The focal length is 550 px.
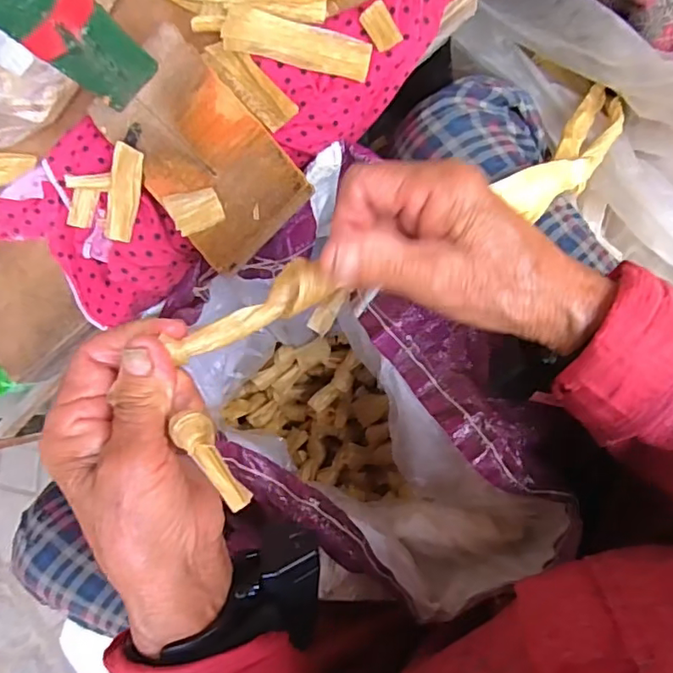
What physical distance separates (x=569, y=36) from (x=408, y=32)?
20.1cm

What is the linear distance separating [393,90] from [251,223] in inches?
5.15

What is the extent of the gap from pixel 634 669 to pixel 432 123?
30.0 cm

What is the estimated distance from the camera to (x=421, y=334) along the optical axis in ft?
1.14

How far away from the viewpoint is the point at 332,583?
36.1 cm

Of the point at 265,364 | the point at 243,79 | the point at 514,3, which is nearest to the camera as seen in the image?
the point at 243,79

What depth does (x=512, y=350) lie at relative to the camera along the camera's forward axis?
325mm

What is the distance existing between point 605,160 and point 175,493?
1.509ft

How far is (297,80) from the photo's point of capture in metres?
0.35

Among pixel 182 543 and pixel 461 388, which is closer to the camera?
pixel 182 543

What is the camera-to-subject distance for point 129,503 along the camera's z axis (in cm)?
22.2

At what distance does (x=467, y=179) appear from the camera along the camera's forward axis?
22.7 centimetres

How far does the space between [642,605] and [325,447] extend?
0.976 ft

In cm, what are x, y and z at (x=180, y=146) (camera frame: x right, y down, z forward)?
(-9.3, -11.5, 35.1)

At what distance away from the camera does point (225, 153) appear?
0.34 metres

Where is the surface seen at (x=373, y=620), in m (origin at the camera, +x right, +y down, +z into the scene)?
(0.027, 0.206, 0.385)

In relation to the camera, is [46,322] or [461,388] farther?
[46,322]

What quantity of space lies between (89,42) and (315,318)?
0.19 metres

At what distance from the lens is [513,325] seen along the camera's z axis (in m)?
0.24

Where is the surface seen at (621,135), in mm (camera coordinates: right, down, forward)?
(256, -180, 490)

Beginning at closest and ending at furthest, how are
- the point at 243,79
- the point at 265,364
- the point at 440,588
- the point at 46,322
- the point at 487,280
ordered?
the point at 487,280 → the point at 440,588 → the point at 243,79 → the point at 46,322 → the point at 265,364

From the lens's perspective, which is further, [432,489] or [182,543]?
[432,489]

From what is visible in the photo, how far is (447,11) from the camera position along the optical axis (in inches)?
13.29
